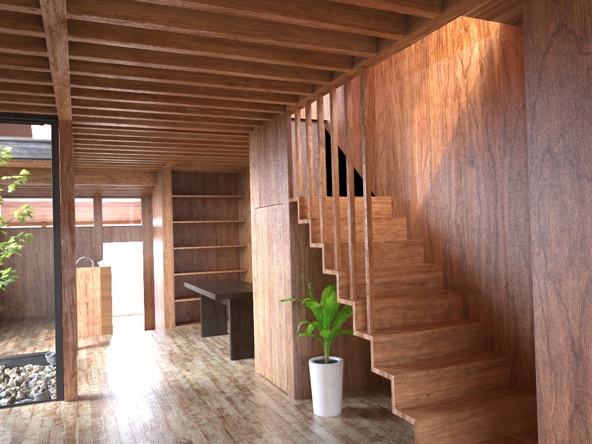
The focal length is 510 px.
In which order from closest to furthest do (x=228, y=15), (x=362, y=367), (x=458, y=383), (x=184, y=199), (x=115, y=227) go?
(x=228, y=15)
(x=458, y=383)
(x=362, y=367)
(x=184, y=199)
(x=115, y=227)

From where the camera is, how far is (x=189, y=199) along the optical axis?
7903 millimetres

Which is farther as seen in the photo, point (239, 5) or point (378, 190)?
point (378, 190)

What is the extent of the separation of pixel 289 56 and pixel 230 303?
3.10 meters

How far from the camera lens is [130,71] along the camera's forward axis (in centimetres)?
312

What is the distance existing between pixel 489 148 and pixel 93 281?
223 inches

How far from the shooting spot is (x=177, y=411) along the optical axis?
3.84 metres

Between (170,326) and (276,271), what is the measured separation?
11.8ft

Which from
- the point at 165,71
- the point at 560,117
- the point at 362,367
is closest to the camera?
the point at 560,117

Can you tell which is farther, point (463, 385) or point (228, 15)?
point (463, 385)

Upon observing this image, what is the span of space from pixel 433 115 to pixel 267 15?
5.85 ft

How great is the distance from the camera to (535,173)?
74.0 inches

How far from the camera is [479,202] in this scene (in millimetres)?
3298

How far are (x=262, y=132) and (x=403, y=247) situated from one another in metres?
1.70

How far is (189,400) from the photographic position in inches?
162

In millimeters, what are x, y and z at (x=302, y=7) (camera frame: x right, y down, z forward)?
(-11, -1003, 2362)

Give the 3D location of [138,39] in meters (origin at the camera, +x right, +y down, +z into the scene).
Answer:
(-0.84, -0.94, 2.60)

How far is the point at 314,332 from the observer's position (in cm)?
414

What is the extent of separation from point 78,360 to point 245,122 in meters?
3.22

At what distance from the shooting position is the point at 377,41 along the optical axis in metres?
2.84

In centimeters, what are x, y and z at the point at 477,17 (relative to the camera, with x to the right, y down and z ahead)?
(97, -117, 289)

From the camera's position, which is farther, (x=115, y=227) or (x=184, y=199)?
(x=115, y=227)

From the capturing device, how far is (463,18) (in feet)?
11.2
